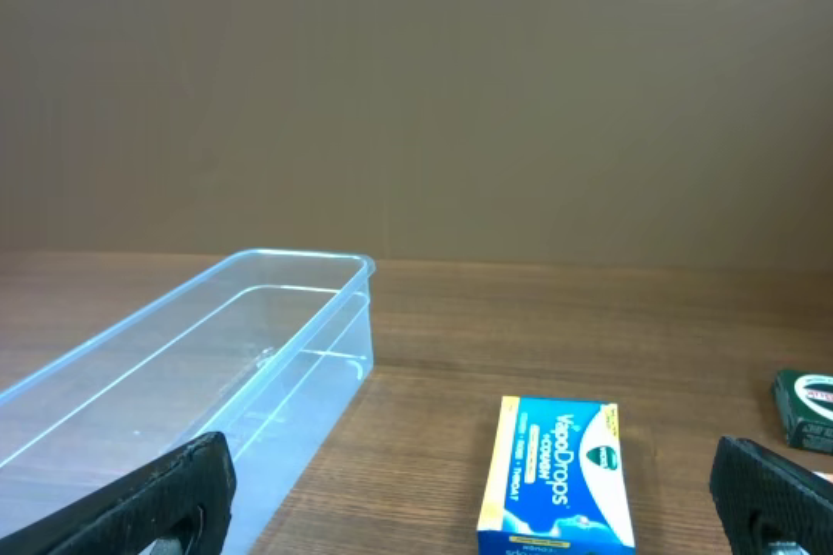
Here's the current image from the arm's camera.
Horizontally speaking, is the container near 238,359 right of the tool tip? no
What planar move lines the claw up with the blue box near 554,511, no forward motion? [millimeters] Roughly is fine. 36 mm right, 155 mm down
Approach-axis distance from fingertips to the container near 238,359, please. [millimeters] Roughly is fine. roughly 288 mm
How much more forward travel do the fingers need to be level with the blue box near 554,511? [millimeters] Roughly is fine. roughly 119 mm
